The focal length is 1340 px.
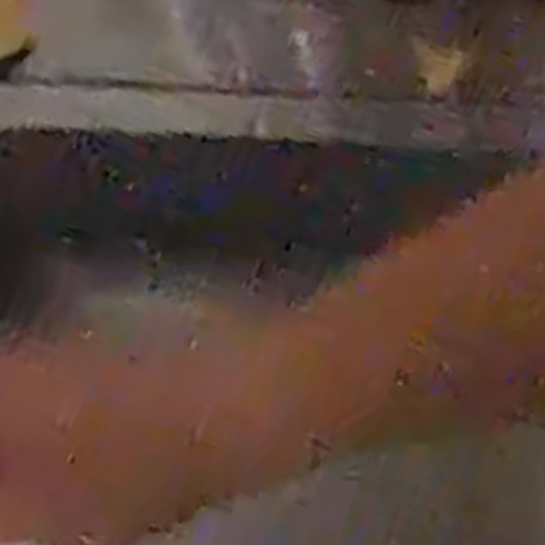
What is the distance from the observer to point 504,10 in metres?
0.743

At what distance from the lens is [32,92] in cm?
75.2

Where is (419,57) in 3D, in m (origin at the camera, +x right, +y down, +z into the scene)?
(0.084, -0.123, 0.756)

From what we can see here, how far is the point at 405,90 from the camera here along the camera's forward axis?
2.508 feet

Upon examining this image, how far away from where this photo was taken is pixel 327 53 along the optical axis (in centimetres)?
74.9

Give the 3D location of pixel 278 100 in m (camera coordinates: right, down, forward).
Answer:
(0.003, -0.098, 0.756)

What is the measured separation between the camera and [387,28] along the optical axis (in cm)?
74.8

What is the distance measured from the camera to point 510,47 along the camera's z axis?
756 millimetres

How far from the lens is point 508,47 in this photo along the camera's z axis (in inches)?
29.76

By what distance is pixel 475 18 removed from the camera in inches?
29.33

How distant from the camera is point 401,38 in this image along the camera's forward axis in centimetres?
75.1
